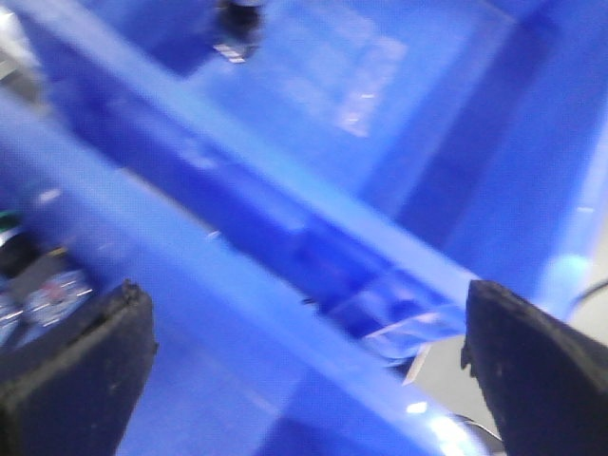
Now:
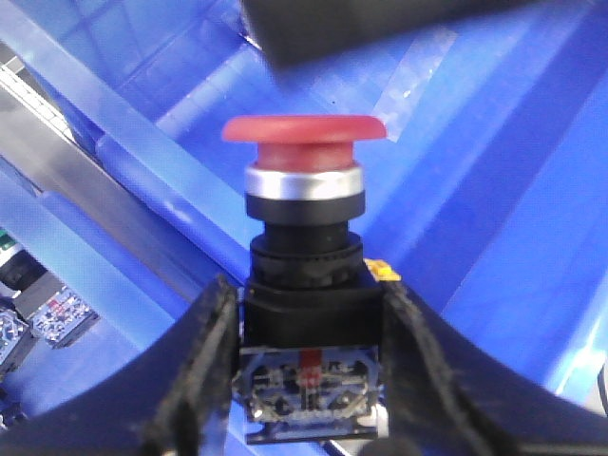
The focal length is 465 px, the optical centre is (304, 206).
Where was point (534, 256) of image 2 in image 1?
[501, 209]
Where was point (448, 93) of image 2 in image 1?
[405, 95]
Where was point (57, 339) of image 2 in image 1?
[53, 323]
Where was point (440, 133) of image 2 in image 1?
[401, 128]
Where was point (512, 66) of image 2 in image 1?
[455, 72]
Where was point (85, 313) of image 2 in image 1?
[81, 296]
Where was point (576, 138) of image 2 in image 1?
[517, 126]
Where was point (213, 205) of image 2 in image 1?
[238, 139]
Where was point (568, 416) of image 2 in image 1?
on the gripper
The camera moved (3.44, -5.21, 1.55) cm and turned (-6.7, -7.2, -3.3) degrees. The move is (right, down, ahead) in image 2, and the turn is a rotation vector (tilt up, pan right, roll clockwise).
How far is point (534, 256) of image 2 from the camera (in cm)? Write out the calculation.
Same point in image 1: (501, 209)
Lens distortion: small
With the camera's turn undone = (501, 209) rotated by (6.7, 7.2, 3.3) degrees = (576, 167)
Disparity in y = 167 − 256 = -89 px
Pixels from centre = 167 − 206 = -39 px
Depth = (focal length × move down − pixels from centre × move ahead) / disparity = (465 × (-5.21) − (-39) × 1.55) / (-89) = (-2422.65 − (-60.45)) / (-89) = -2362.2 / (-89) = 26.5 cm
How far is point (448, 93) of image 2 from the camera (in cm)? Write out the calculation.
Same point in image 1: (405, 95)
Lens distortion: small
With the camera's turn undone = (405, 95) rotated by (6.7, 7.2, 3.3) degrees = (482, 38)
Disparity in y = 38 − 93 = -55 px
Pixels from centre = 38 − 206 = -168 px
Depth = (focal length × move down − pixels from centre × move ahead) / disparity = (465 × (-5.21) − (-168) × 1.55) / (-55) = (-2422.65 − (-260.4)) / (-55) = -2162.25 / (-55) = 39.3 cm
